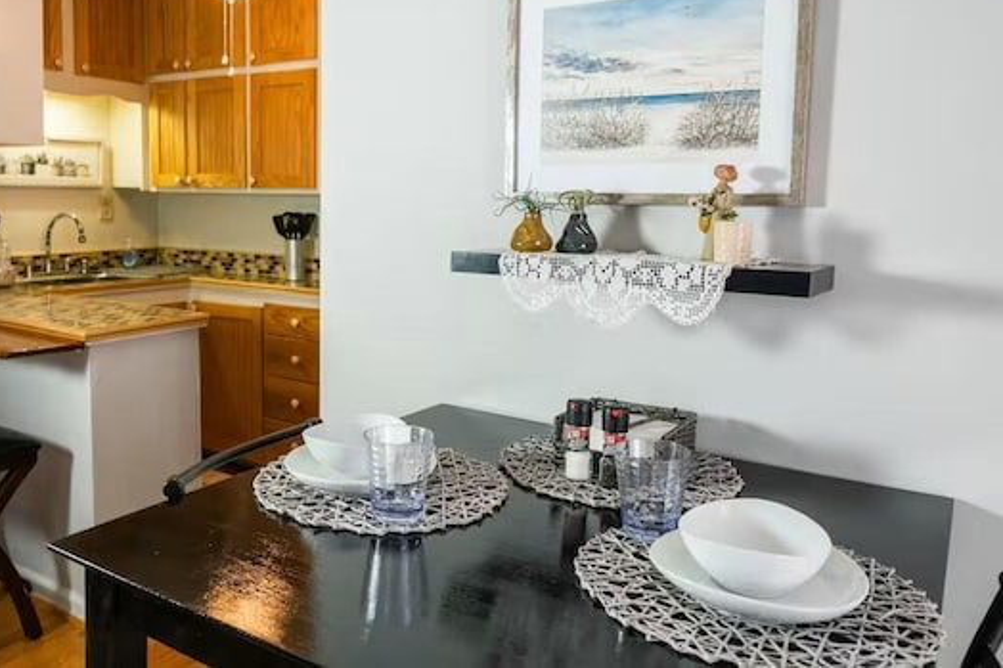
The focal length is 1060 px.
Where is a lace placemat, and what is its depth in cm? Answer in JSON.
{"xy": [353, 513], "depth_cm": 146.9}
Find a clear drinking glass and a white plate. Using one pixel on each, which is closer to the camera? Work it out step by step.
Clear drinking glass: at (651, 485), depth ≈ 140.6 cm
White plate: at (776, 609), depth ≈ 116.1 cm
Compare the depths: 116.1 < 140.6
Answer: white plate
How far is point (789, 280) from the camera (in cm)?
151.9
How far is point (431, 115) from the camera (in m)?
2.09
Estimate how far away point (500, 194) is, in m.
1.99
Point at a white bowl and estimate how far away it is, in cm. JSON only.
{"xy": [755, 544], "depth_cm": 131.1}
